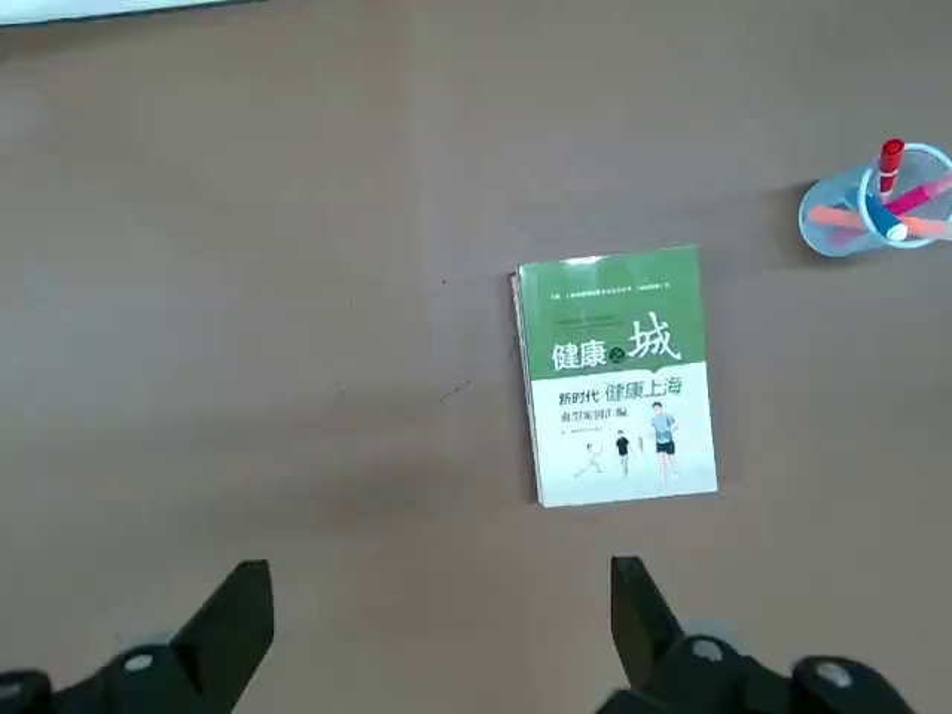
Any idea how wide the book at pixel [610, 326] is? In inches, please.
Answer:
Approximately 7.0in.
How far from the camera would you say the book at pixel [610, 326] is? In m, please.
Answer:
Approximately 0.555m.
